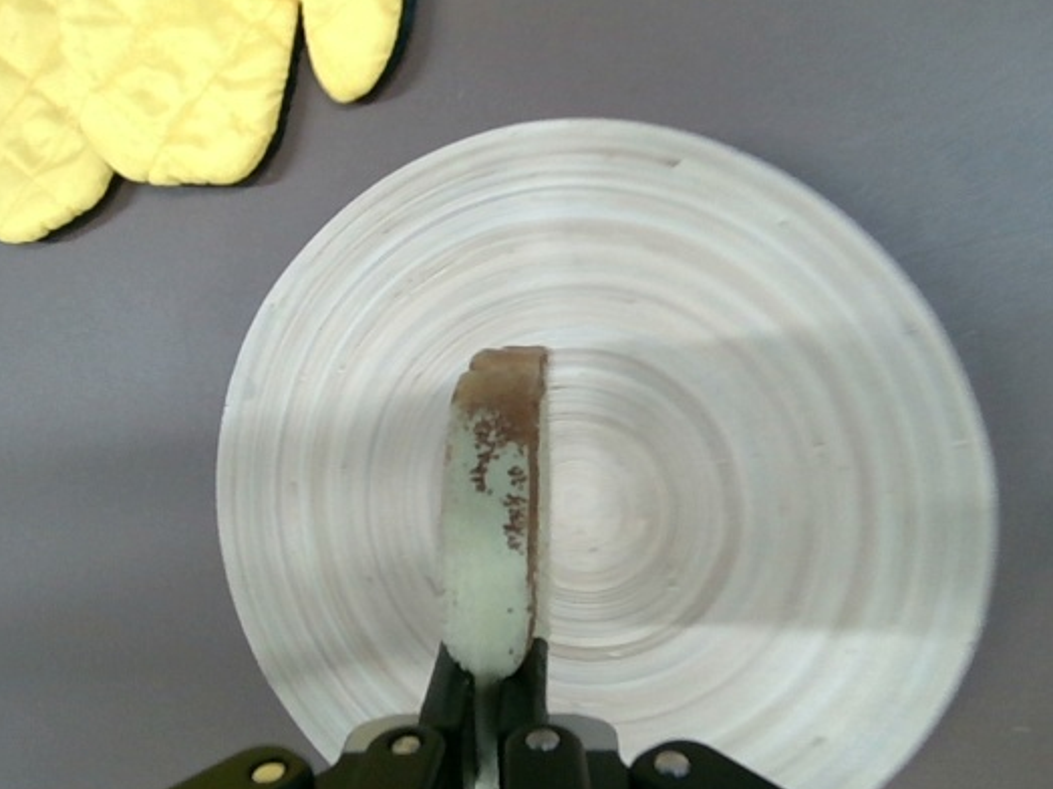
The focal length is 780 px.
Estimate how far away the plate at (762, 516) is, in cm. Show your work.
Physical span ≈ 29.8 cm
Opposite edges: (224, 410), (996, 499)
Span in pixels = √((996 - 224)² + (499 - 410)²) = 777 px
Distance = focal length × physical span / span in pixels = 780 × 29.8 / 777 = 29.9 cm
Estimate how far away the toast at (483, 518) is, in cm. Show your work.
Physical span ≈ 1.9 cm
Opposite edges: (439, 518), (546, 518)
Span in pixels = 546 - 439 = 107 px
Distance = focal length × physical span / span in pixels = 780 × 1.9 / 107 = 13.9 cm
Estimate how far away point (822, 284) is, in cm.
28.1
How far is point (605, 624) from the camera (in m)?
0.333
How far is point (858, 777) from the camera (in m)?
0.292
